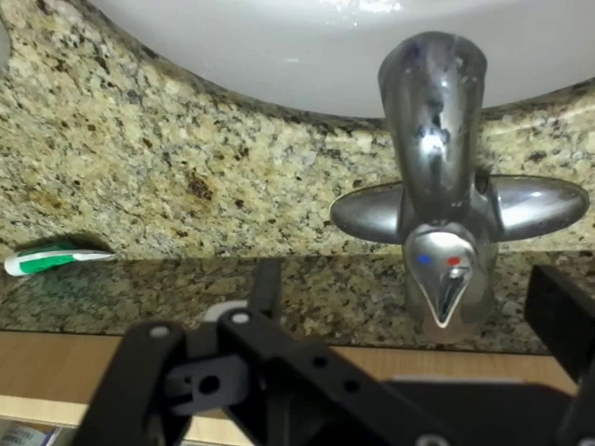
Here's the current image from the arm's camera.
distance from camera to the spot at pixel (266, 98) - 11.7 in.
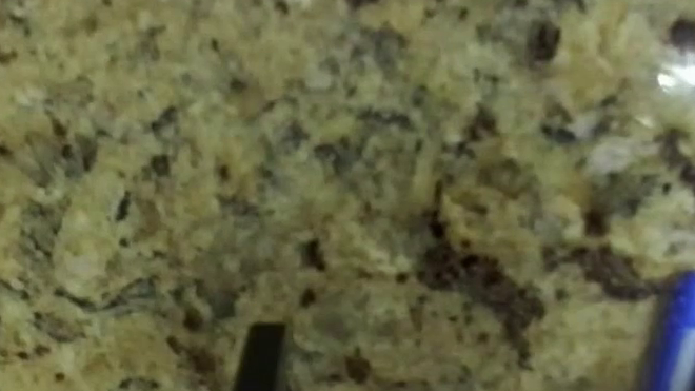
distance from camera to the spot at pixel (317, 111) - 6.4 in.
